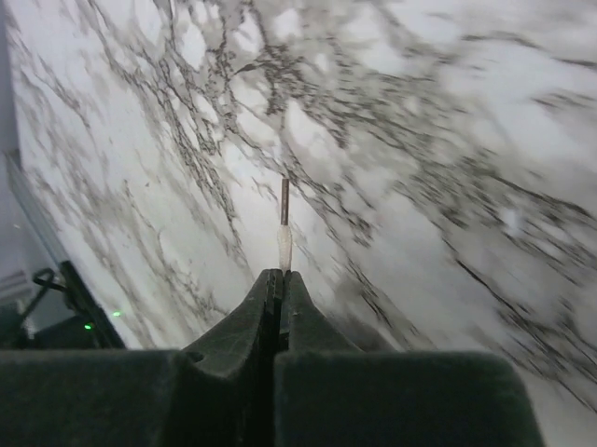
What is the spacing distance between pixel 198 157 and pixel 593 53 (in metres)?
0.19

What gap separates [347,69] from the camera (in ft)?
0.49

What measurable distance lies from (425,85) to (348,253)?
3.01 inches

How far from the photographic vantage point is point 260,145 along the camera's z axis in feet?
0.64

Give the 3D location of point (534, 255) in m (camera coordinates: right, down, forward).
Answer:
(0.073, 0.010, 0.124)

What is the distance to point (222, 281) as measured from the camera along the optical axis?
0.26 meters

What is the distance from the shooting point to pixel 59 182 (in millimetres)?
437

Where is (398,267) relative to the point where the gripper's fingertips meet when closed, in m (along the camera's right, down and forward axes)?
(0.045, -0.002, 0.011)

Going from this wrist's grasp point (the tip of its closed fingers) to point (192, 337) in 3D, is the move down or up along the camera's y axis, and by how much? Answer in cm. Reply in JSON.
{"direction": "down", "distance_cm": 7.0}

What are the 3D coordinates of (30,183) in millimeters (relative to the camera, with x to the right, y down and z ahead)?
(-353, -52, 530)

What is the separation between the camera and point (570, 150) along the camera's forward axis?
109mm

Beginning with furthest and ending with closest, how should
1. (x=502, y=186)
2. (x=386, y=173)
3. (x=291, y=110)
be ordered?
1. (x=291, y=110)
2. (x=386, y=173)
3. (x=502, y=186)

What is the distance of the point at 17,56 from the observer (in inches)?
16.20

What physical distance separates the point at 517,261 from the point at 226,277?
172mm

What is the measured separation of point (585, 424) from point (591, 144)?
0.293ft

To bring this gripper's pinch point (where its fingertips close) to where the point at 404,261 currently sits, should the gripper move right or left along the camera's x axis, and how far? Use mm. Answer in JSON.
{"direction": "right", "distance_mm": 46}

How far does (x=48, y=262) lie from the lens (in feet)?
1.89

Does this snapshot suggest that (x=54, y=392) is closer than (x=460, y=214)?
Yes

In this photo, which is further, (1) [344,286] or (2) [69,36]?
(2) [69,36]

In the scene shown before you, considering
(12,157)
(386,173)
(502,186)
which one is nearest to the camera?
(502,186)

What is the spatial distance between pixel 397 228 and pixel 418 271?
1.8cm

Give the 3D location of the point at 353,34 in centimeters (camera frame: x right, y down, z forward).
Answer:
(1.9, -6.7, 14.4)

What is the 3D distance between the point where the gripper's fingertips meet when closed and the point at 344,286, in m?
0.04

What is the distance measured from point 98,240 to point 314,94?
32.8cm

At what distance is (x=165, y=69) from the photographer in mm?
232

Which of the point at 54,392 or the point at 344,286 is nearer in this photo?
the point at 54,392

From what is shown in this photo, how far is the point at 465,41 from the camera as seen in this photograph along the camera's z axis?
0.12m
